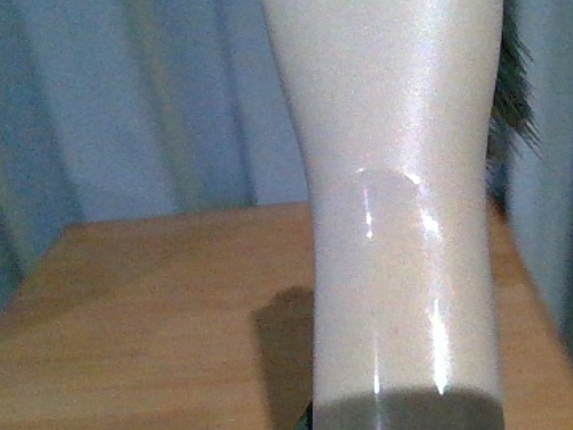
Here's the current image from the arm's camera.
(1) How far from the camera would you say the spot at (532, 188) is? No need to be exact.
Solution: 0.66 m
(2) How far from the camera would you say the brush seen at (376, 129) is? No need to be exact.
Solution: 0.08 m
(3) How far from the camera would you say the tabletop seen at (146, 353) is? No need to be exact.
Solution: 0.52 m
(4) How far from the camera would you say the spot at (127, 19) is? No need to be exact.
Solution: 0.64 m
